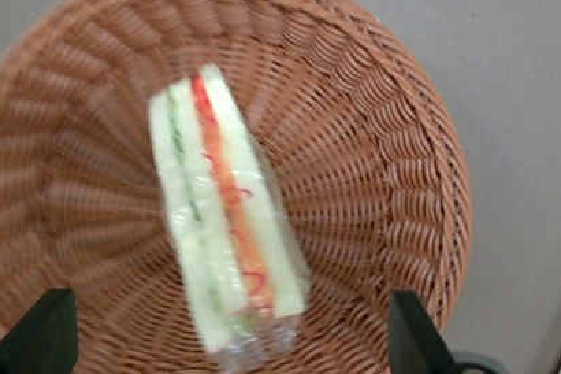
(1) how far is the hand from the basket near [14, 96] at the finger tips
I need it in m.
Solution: 0.198 meters.
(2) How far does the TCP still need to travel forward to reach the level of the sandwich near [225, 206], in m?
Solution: 0.093 meters.
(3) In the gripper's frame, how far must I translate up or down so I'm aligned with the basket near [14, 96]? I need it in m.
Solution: 0.048 meters up.
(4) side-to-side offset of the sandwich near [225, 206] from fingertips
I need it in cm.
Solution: 1.2 centimeters left.
